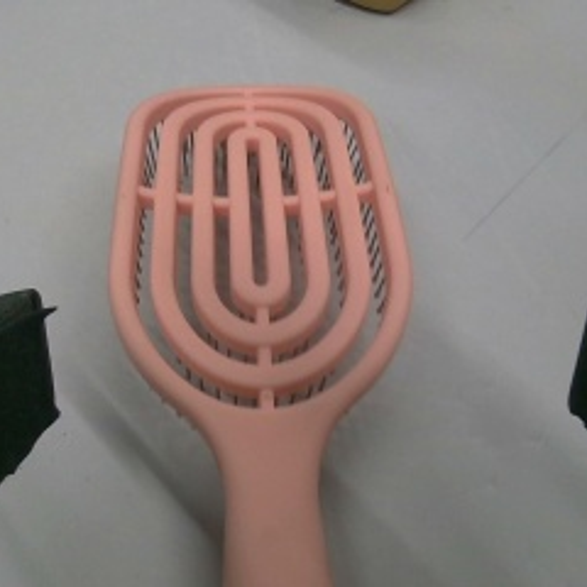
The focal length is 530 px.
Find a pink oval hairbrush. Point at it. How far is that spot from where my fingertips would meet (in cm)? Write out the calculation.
Where the fingertips would meet: at (307, 324), depth ≈ 11.2 cm
Pink oval hairbrush: at (260, 280), depth ≈ 13.4 cm
Ahead = object depth - fingertip depth = 13.4 - 11.2 = 2.2 cm
Right of the fingertips ≈ -1.0 cm
Down from the fingertips ≈ -1.0 cm
Total distance = √(ahead² + right² + down²) = √(2.2² + (-1.0)² + (-1.0)²) = 2.6 cm
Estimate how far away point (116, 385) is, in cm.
14.7
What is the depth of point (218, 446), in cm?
11.5
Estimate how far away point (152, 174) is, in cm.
15.5
